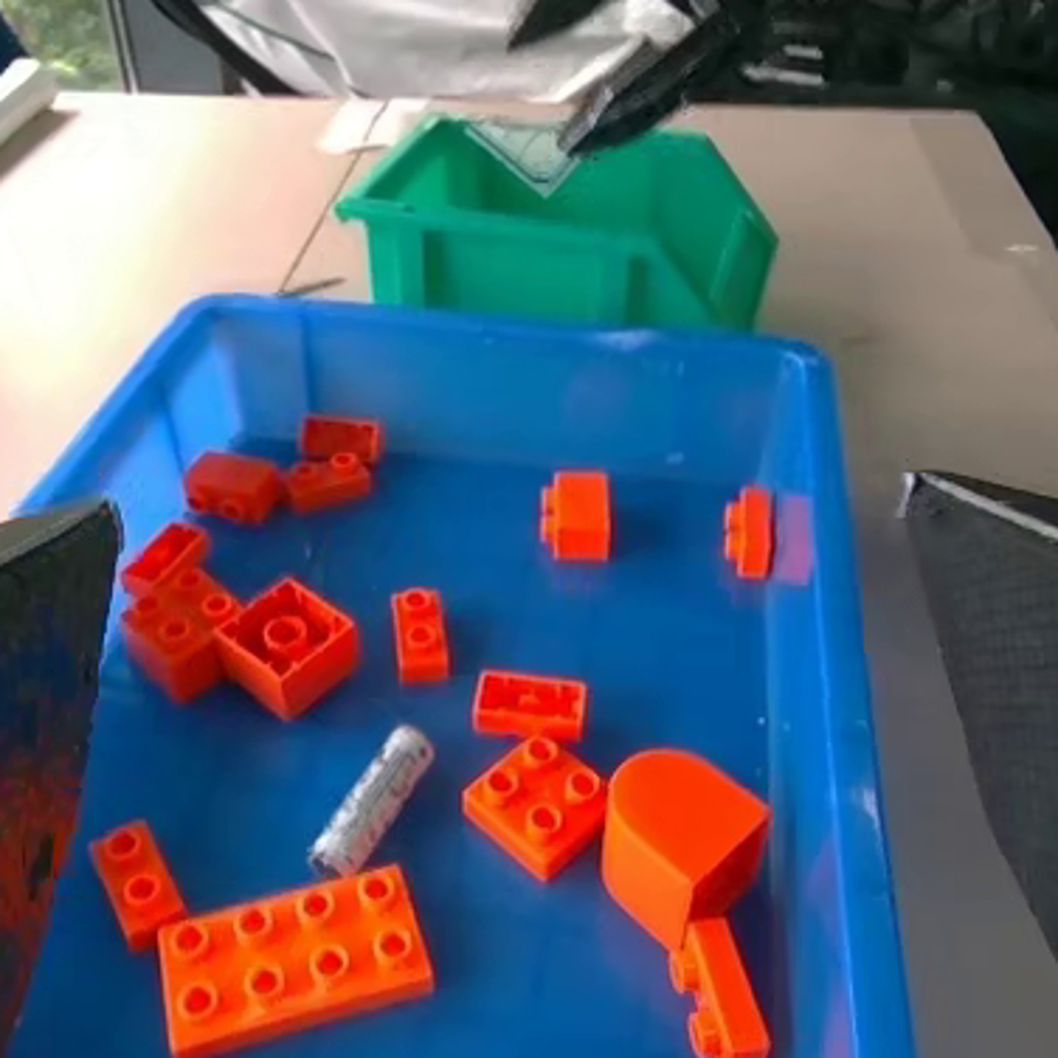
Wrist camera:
1. gripper aperture needed for the flipped orange brick seen at 260,972?
3.0 centimetres
2. How far from the camera would you say the silver battery seen at 372,803 is?
28.0 centimetres
3. Work out how long the flipped orange brick seen at 260,972 is.
5.9 centimetres
